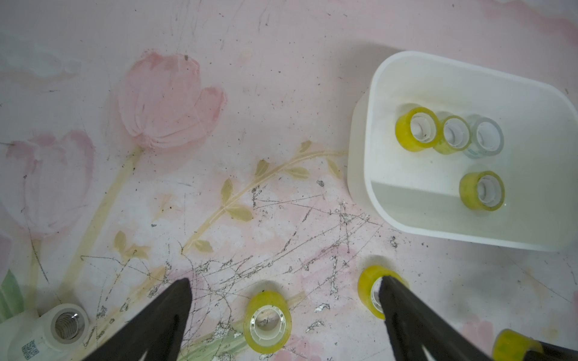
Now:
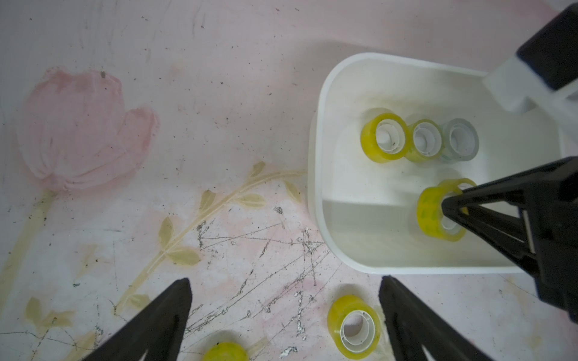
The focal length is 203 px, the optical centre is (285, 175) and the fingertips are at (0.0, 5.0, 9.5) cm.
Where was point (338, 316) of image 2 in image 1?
[368, 281]
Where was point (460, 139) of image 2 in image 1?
[486, 136]
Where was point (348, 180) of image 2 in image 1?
[382, 163]
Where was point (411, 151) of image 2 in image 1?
[441, 143]
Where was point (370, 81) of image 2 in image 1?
[409, 77]
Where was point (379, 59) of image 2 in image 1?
[422, 57]
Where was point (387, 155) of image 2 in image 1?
[421, 144]
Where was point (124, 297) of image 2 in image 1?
[190, 241]
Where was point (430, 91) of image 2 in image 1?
[463, 90]
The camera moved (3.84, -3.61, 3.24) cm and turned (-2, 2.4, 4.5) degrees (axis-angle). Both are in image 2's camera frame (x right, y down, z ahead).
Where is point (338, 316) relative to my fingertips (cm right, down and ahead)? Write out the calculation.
Same point in image 1: (368, 281)
Lens distortion: small
With the camera's turn undone = (368, 281) rotated by (2, -2.4, -4.5) degrees = (364, 264)
Disparity in y = 264 - 316 = -52 px
Pixels from centre = 264 - 175 = 89 px
Depth = (focal length * move down - pixels from centre * move ahead) / disparity = (203 * (-3.61) - 89 * 3.24) / (-52) = (-732.83 - 288.36) / (-52) = -1021.19 / (-52) = 19.6 cm
Right of the camera ~ 5.1 cm
Down from the camera ~ 12.7 cm
Offset = (right, down, depth) - fingertips = (5.1, 12.7, 19.6) - (0.0, 5.0, 9.5) = (5.1, 7.7, 10.1) cm
Between the fingers? no
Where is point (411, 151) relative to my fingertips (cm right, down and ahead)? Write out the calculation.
Same point in image 1: (441, 143)
Lens distortion: small
With the camera's turn undone = (441, 143) rotated by (2, -2.4, -4.5) degrees = (426, 125)
Disparity in y = 125 - 151 = -26 px
Pixels from centre = 125 - 175 = -50 px
Depth = (focal length * move down - pixels from centre * move ahead) / disparity = (203 * (-3.61) - (-50) * 3.24) / (-26) = (-732.83 - (-162)) / (-26) = -570.83 / (-26) = 22.0 cm
Right of the camera ~ 13.7 cm
Down from the camera ~ -2.4 cm
Offset = (right, down, depth) - fingertips = (13.7, -2.4, 22.0) - (0.0, 5.0, 9.5) = (13.7, -7.4, 12.5) cm
Between the fingers? no
